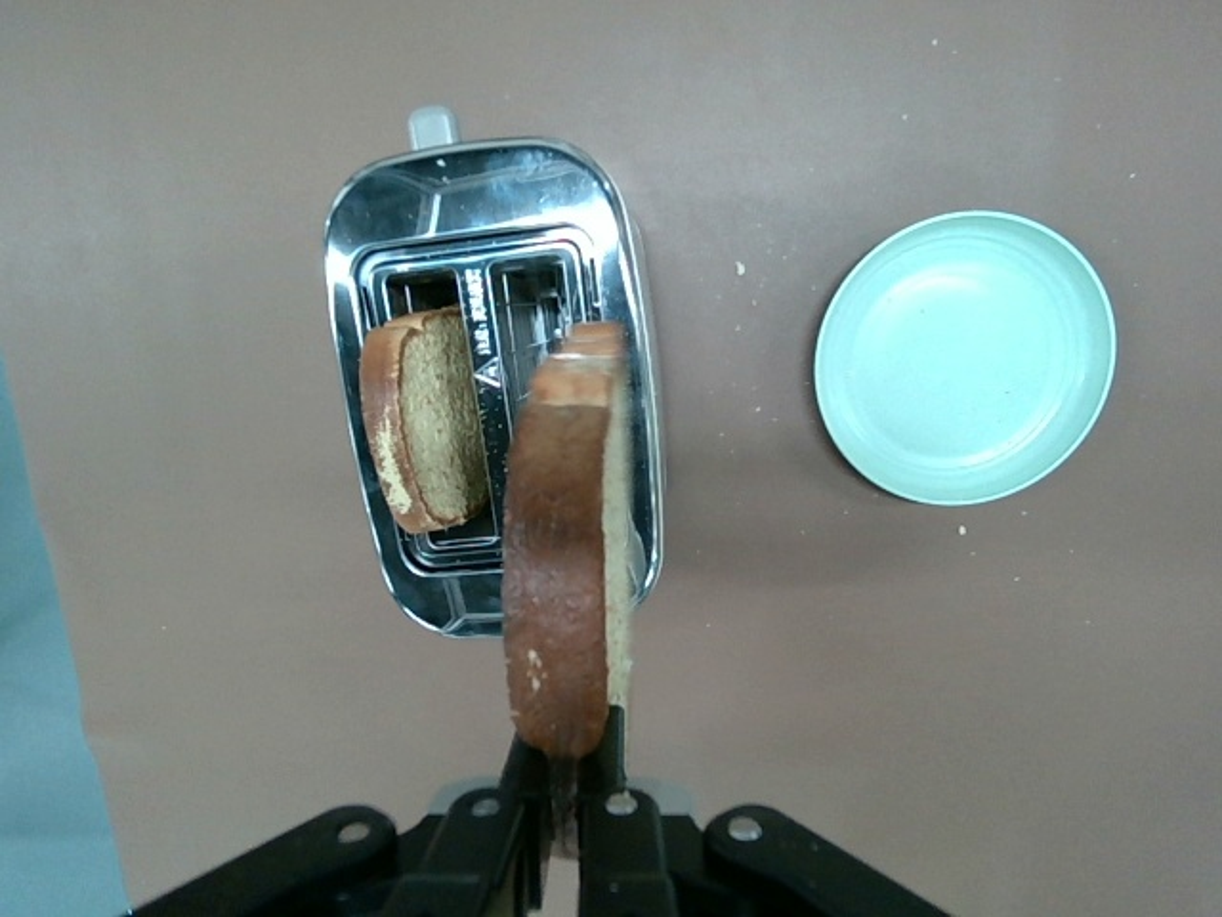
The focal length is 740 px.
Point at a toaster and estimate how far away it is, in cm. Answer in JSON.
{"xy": [516, 230], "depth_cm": 34.3}
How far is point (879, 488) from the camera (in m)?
0.546
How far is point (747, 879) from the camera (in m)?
0.101
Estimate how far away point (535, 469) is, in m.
0.133
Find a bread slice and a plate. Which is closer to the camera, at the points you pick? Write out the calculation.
Bread slice: at (417, 386), depth ≈ 34.1 cm
Plate: at (965, 352), depth ≈ 51.6 cm
Compare the depths: 34.1 < 51.6
Answer: bread slice
